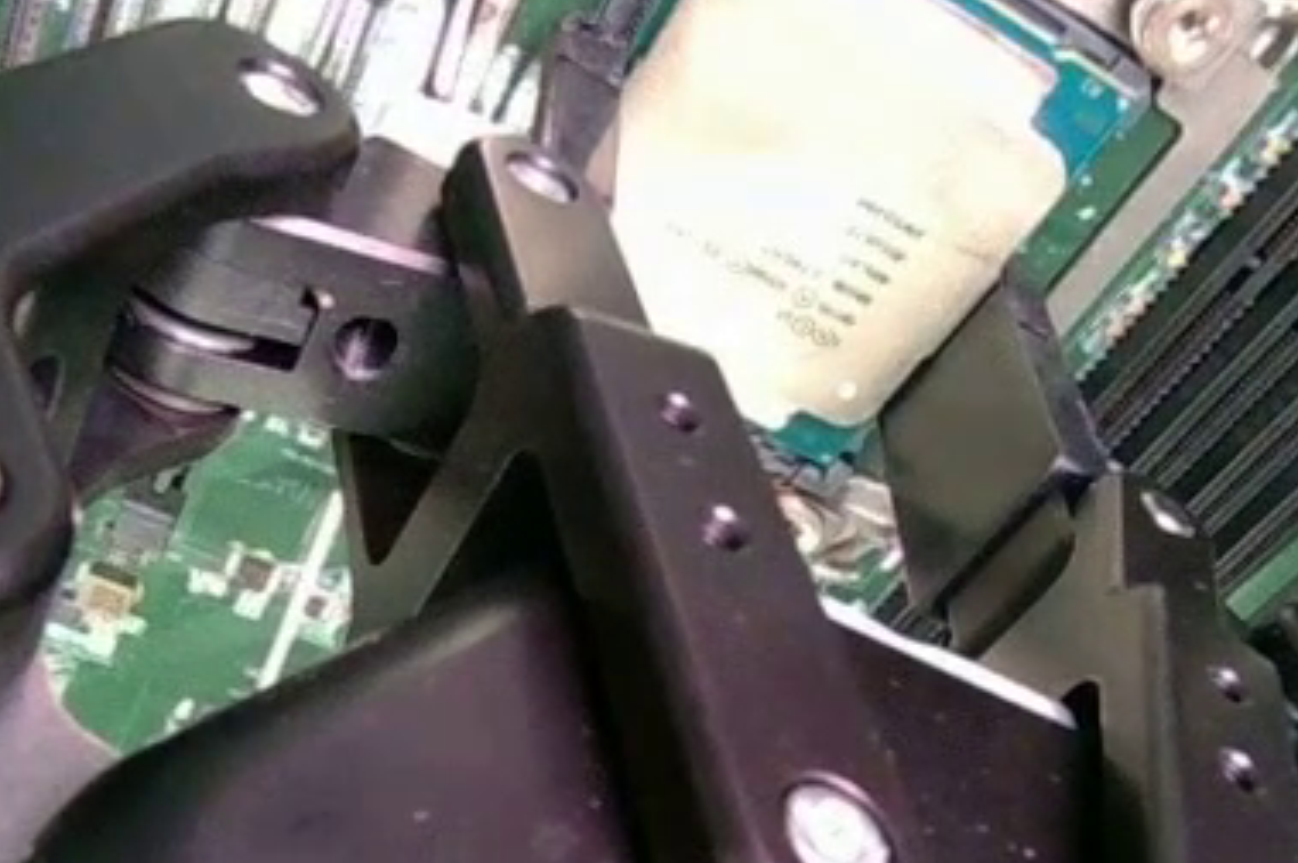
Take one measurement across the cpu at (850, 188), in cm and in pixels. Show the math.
Real size ≈ 4.2 cm
Opposite edges: (651, 42), (985, 287)
Size in the image = √((985 − 651)² + (287 − 42)²) = 414 px
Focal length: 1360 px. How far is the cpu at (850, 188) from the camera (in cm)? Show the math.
Depth = focal length × real size ÷ size in the image = 1360 × 4.2 ÷ 414 = 13.8 cm
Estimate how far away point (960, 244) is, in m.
0.135
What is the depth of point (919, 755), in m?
0.092
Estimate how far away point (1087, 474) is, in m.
0.135
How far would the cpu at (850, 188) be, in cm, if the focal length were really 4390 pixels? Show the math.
Depth = focal length × real size ÷ size in the image = 4390 × 4.2 ÷ 414 = 44.5 cm
